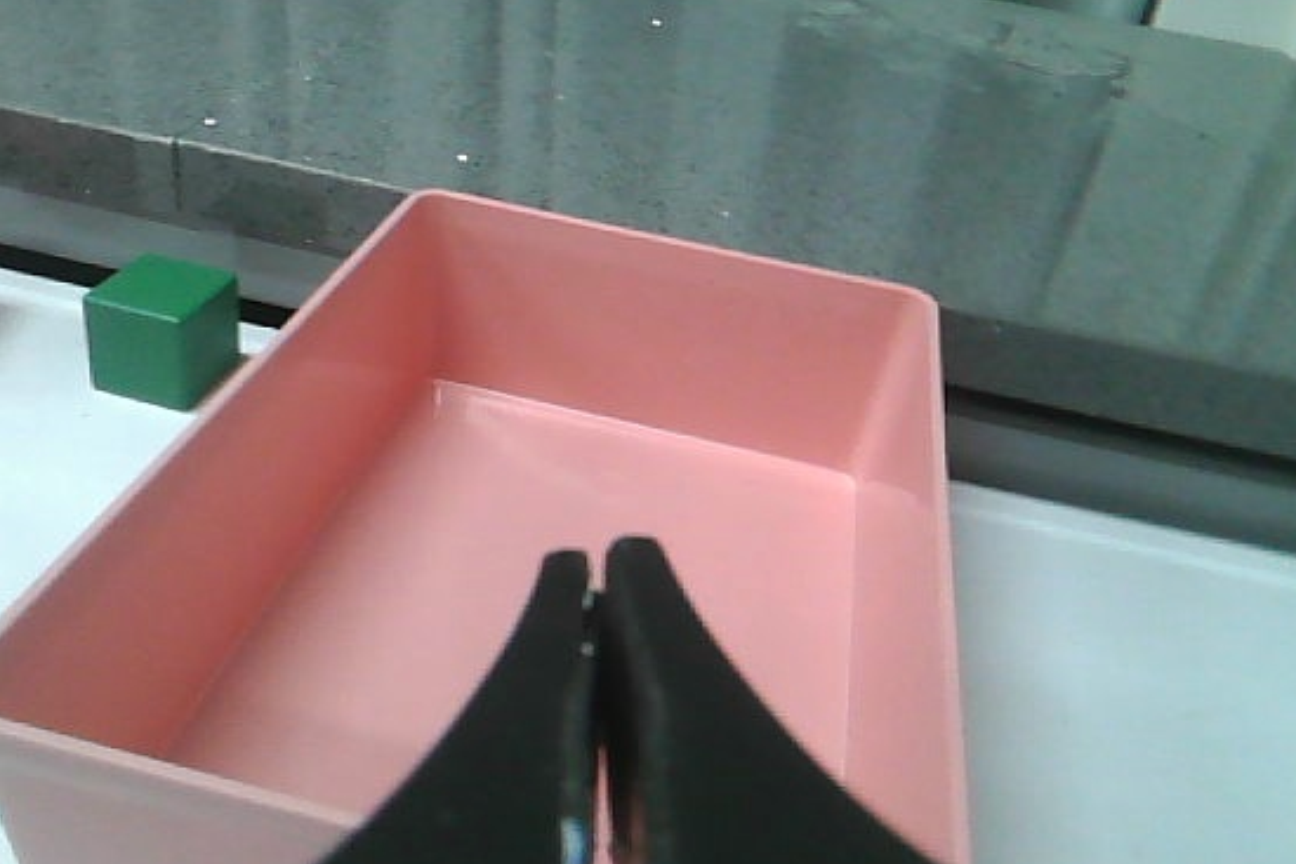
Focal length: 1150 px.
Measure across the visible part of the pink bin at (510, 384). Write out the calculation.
Actual span ≈ 26.7 cm
Opposite edges: (58, 563), (945, 521)
Apparent span = √((945 − 58)² + (563 − 521)²) = 888 px
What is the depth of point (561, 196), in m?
0.552
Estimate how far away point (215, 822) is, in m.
0.266
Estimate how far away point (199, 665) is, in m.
0.380
